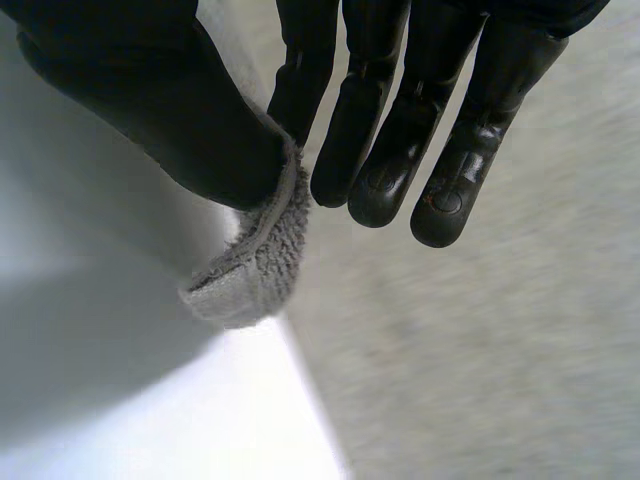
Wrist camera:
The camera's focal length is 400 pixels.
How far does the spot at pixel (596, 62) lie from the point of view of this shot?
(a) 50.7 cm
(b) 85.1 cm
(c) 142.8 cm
(a)
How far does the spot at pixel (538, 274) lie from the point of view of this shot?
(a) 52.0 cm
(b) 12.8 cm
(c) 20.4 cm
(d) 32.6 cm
(a)
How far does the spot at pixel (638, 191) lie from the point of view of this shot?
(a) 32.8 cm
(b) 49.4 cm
(b)
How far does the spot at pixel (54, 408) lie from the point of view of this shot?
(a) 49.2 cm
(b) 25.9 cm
(b)
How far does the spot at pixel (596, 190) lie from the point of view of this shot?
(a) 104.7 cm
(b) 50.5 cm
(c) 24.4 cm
(b)
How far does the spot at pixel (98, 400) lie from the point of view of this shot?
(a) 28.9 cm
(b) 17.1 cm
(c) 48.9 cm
(a)
